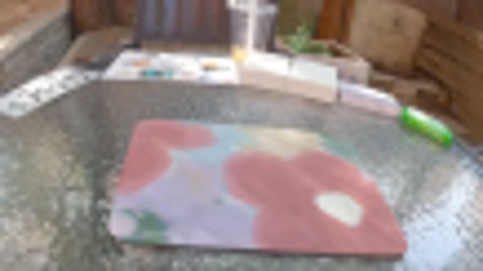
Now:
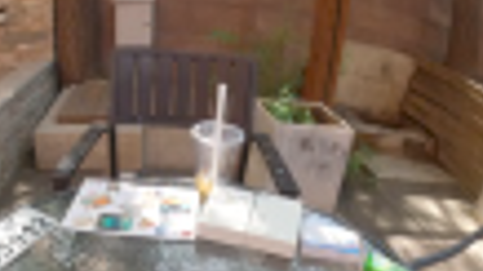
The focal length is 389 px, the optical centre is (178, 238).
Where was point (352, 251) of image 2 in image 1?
[388, 104]
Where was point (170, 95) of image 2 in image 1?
[193, 14]
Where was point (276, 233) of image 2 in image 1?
[317, 79]
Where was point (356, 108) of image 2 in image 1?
[370, 58]
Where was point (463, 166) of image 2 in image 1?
[475, 117]
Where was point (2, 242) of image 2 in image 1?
[42, 87]
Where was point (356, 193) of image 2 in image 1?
hidden
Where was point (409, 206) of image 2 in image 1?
hidden
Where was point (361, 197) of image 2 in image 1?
hidden
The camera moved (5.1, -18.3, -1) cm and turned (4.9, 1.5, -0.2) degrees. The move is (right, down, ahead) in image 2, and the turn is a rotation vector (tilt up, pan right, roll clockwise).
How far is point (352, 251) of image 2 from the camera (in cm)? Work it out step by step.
Match in image 1: (388, 104)
Lens distortion: too large to triangulate
Depth by eye ≈ 56.0 cm
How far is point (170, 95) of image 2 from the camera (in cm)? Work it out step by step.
Match in image 1: (193, 14)
Lens distortion: too large to triangulate
Depth by eye ≈ 124.8 cm
